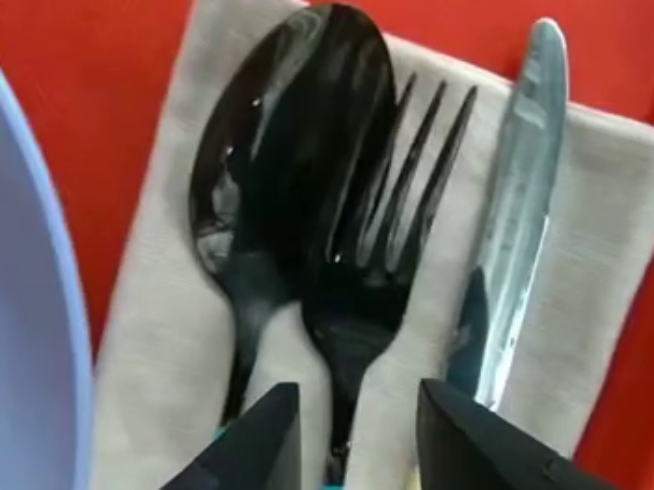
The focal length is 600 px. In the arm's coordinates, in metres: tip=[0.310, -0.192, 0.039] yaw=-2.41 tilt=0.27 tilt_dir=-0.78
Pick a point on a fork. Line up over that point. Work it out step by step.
Fork: at (364, 271)
Where the gripper would land: (343, 366)
Gap right in the image ≈ 0.004 m
Gap up in the image ≈ 0.023 m
Image right, in the arm's axes = (cos(yaw), sin(yaw)) = (cos(-2.41), sin(-2.41)) = (-0.744, -0.668)
Image up, in the arm's axes = (-sin(yaw), cos(yaw)) = (0.668, -0.744)
Move = gap right × image right + gap up × image up = 0.004 × (-0.744, -0.668) + 0.023 × (0.668, -0.744) = (0.012, -0.020) m
Target = tip + move = (0.310, -0.192) + (0.012, -0.020) = (0.322, -0.212) m
Distance to move = √(0.012² + (-0.020)²) = 0.023 m
Lined up to begin with (within 0.02 m)? 0.023 ≥ 0.02, so no
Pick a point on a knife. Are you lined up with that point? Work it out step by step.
Knife: at (520, 185)
Where the gripper would land: (343, 366)
Gap right in the image ≈ 0.039 m
Gap up in the image ≈ 0.042 m
Image right, in the arm's axes = (cos(yaw), sin(yaw)) = (cos(-2.41), sin(-2.41)) = (-0.744, -0.668)
Image up, in the arm's axes = (-sin(yaw), cos(yaw)) = (0.668, -0.744)
Move = gap right × image right + gap up × image up = 0.039 × (-0.744, -0.668) + 0.042 × (0.668, -0.744) = (-0.001, -0.057) m
Target = tip + move = (0.310, -0.192) + (-0.001, -0.057) = (0.309, -0.249) m
Distance to move = √((-0.001)² + (-0.057)²) = 0.057 m
Lined up (within 0.02 m)? 0.057 ≥ 0.02, so no
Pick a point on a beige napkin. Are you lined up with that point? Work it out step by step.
Beige napkin: at (168, 330)
Where the gripper would land: (343, 366)
Gap right in the image ≈ -0.041 m
Gap up in the image ≈ 0.008 m
Image right, in the arm's axes = (cos(yaw), sin(yaw)) = (cos(-2.41), sin(-2.41)) = (-0.744, -0.668)
Image up, in the arm's axes = (-sin(yaw), cos(yaw)) = (0.668, -0.744)
Move = gap right × image right + gap up × image up = -0.041 × (-0.744, -0.668) + 0.008 × (0.668, -0.744) = (0.036, 0.021) m
Target = tip + move = (0.310, -0.192) + (0.036, 0.021) = (0.346, -0.171) m
Distance to move = √(0.036² + 0.021²) = 0.042 m
Lined up (within 0.02 m)? 0.042 ≥ 0.02, so no
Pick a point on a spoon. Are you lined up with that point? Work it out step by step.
Spoon: at (310, 92)
Where the gripper would land: (343, 366)
Gap right in the image ≈ -0.008 m
Gap up in the image ≈ 0.061 m
Image right, in the arm's axes = (cos(yaw), sin(yaw)) = (cos(-2.41), sin(-2.41)) = (-0.744, -0.668)
Image up, in the arm's axes = (-sin(yaw), cos(yaw)) = (0.668, -0.744)
Move = gap right × image right + gap up × image up = -0.008 × (-0.744, -0.668) + 0.061 × (0.668, -0.744) = (0.047, -0.040) m
Target = tip + move = (0.310, -0.192) + (0.047, -0.040) = (0.357, -0.232) m
Distance to move = √(0.047² + (-0.040)²) = 0.062 m
Lined up (within 0.02 m)? 0.062 ≥ 0.02, so no
